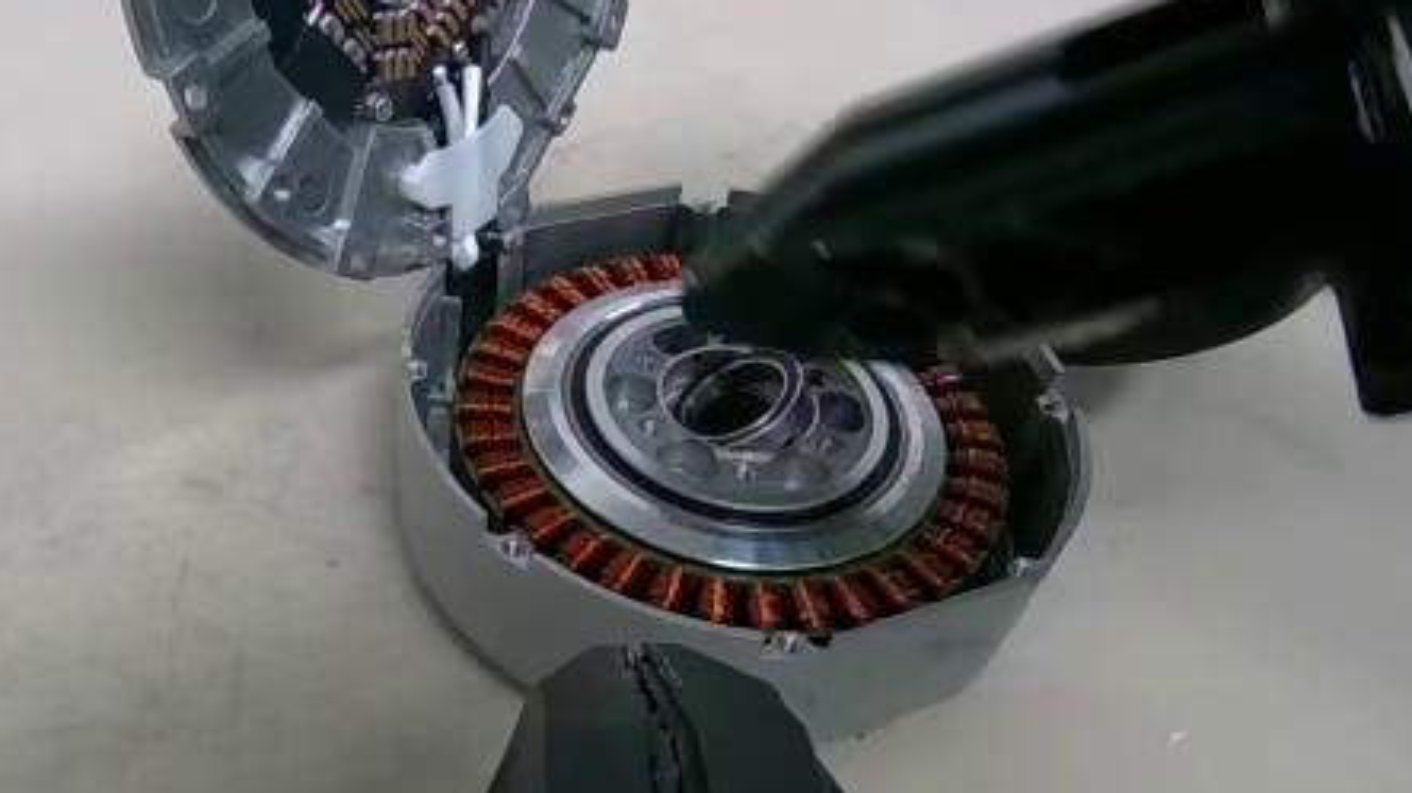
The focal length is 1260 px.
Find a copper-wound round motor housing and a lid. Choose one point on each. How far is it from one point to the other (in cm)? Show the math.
Copper-wound round motor housing: pixel (852, 546), depth ≈ 15.8 cm
Lid: pixel (377, 4), depth ≈ 16.0 cm
Offset across the image ≈ 9.2 cm
Depth offset = 16.0 − 15.8 = 0.2 cm
Straight-line distance = √(offset across the image² + depth offset²) = √(9.2² + 0.2²) = 9.2 cm
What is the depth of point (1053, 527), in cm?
16.1
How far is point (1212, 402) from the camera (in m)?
0.211
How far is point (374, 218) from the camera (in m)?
0.165
